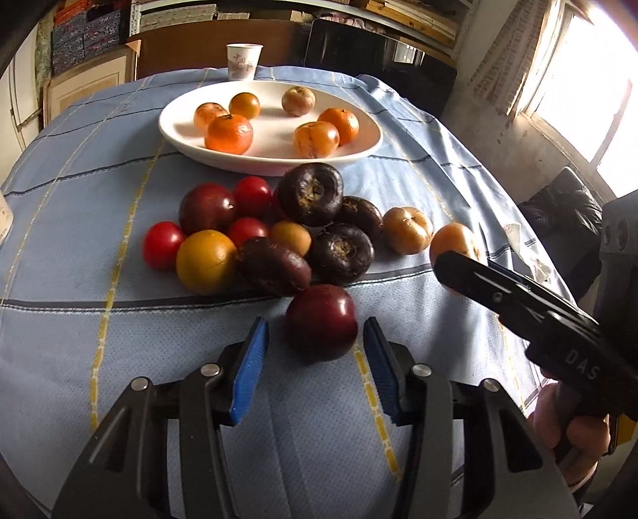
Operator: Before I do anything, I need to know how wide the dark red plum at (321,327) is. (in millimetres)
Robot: 36 mm wide.
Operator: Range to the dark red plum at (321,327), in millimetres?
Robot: About 110 mm.
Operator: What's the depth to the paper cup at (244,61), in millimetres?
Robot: It's 339 mm away.
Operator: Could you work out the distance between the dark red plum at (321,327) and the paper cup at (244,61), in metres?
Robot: Roughly 0.497 m.
